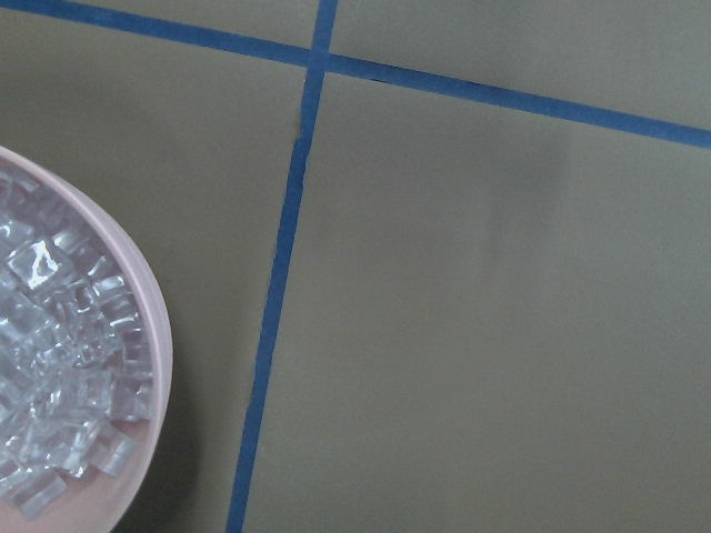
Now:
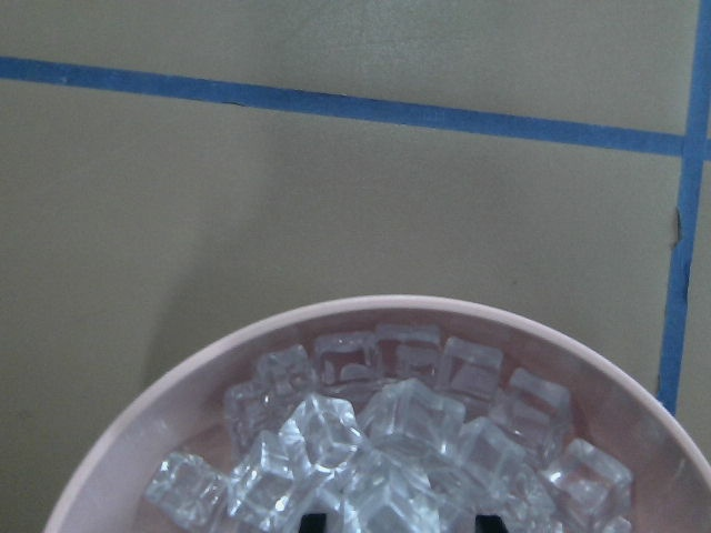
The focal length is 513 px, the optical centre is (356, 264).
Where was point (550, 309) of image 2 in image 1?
[190, 184]
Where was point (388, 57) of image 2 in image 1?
out of view
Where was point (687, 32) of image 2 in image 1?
out of view
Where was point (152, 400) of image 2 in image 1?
out of view
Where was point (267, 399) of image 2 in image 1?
out of view
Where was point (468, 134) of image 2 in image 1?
[128, 34]
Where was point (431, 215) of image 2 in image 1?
[96, 100]
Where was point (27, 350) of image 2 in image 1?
out of view
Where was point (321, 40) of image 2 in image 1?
out of view
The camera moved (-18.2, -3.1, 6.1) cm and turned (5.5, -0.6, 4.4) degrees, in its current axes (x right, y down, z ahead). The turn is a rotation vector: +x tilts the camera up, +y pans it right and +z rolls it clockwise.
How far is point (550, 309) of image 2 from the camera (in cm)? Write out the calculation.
Same point in image 1: (190, 184)
Lens distortion: small
Without the rotation = (190, 184) rotated by (-5.5, 0.6, -4.4) degrees = (194, 247)
Parallax in x = 194 − 550 = -356 px
Pixels from centre = 194 − 356 = -162 px
Depth = (focal length × move right − pixels from centre × move ahead) / parallax = (513 × (-18.2) − (-162) × 6.1) / (-356) = (-9336.6 − (-988.2)) / (-356) = -8348.4 / (-356) = 23.5 cm
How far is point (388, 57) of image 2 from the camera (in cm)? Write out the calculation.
Same point in image 1: out of view, so can't triangulate
Estimated depth ≈ 23.3 cm
